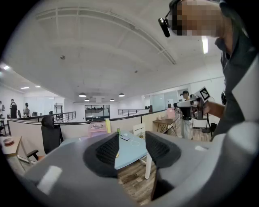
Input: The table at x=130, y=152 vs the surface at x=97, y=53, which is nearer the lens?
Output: The table at x=130, y=152.
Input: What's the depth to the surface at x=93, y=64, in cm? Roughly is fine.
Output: I'd say 274 cm.
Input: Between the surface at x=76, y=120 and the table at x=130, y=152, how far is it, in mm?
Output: Close to 8198 mm.
